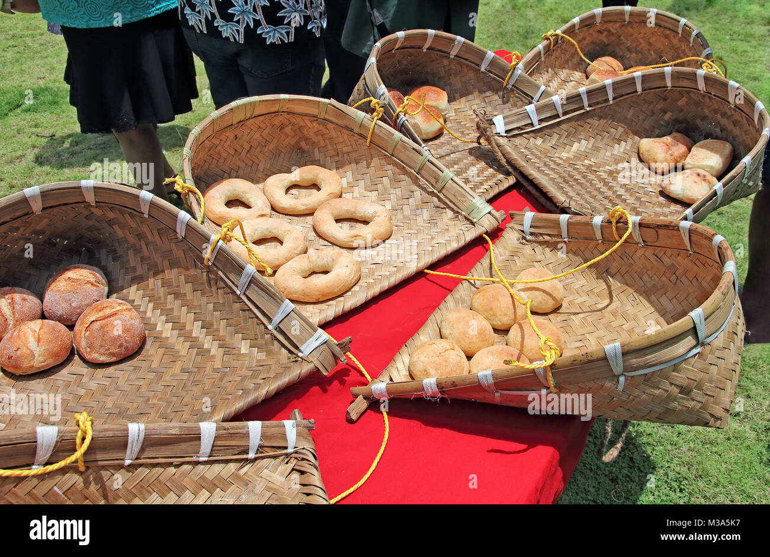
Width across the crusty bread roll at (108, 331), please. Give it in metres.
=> Maybe 0.09 m.
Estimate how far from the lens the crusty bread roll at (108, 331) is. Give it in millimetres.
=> Roughly 994 mm from the viewpoint.
